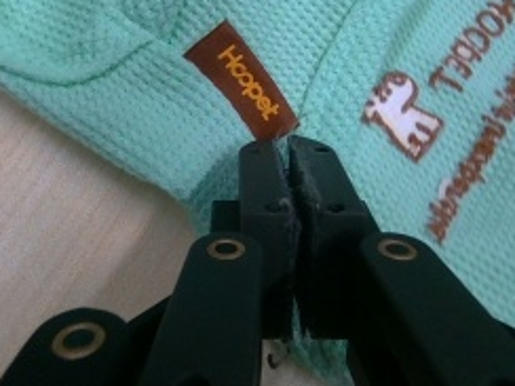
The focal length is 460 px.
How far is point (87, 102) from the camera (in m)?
0.091
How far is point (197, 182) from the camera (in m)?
0.090
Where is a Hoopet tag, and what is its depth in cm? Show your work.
Position in the image: (241, 87)
Opposite edges: (205, 38), (287, 132)
Apparent span = √((287 - 205)² + (132 - 38)²) = 125 px
Actual span ≈ 2.7 cm
Distance from the camera = focal length × actual span / apparent span = 460 × 2.7 / 125 = 9.9 cm
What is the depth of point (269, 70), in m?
0.102
